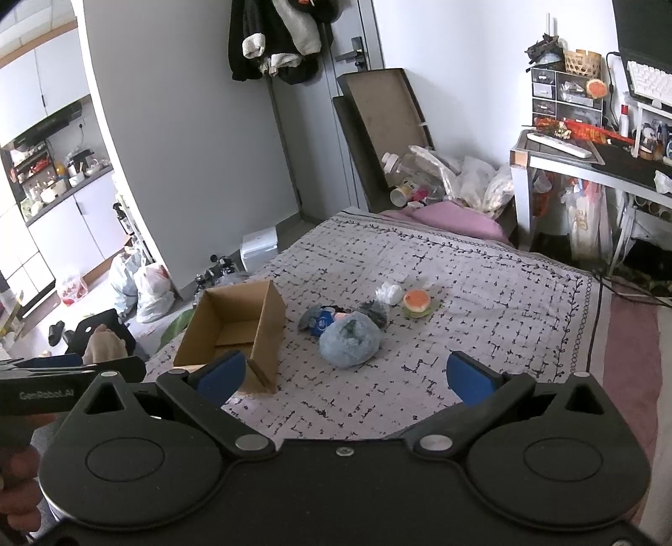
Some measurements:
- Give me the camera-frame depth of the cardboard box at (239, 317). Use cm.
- Maybe 63.5 cm.
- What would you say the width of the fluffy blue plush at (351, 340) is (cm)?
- The fluffy blue plush at (351, 340): about 9.5 cm.
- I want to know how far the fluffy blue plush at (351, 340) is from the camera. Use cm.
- Approximately 46.5 cm.
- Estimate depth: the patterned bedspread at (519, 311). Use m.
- Somewhere near 0.505 m.
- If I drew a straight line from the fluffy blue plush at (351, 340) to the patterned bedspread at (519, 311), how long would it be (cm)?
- Straight line: 31.1 cm.
